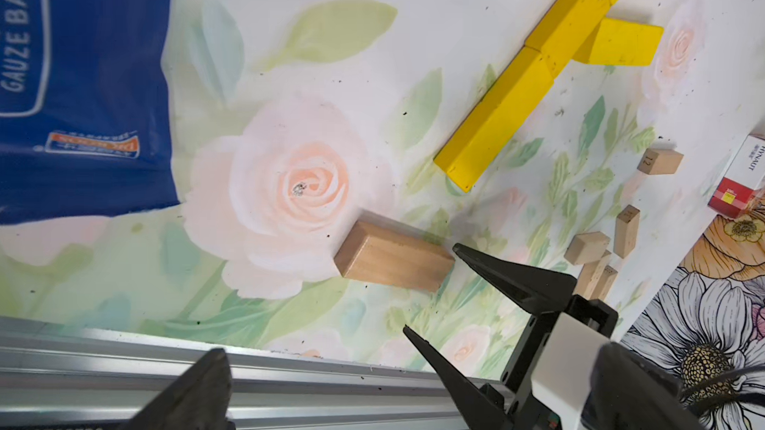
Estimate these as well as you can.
<question>to reach the blue sachet near (42,31) do the jaws go right?</question>
<answer>no</answer>
<question>In the end effector's frame, where vertically is the blue sachet near (42,31) compared with the gripper's line of pointing in centimetres?</question>
<answer>7 cm up</answer>
<question>Give me the depth of the blue sachet near (42,31). In centimetres, please.</question>
<answer>9 cm</answer>
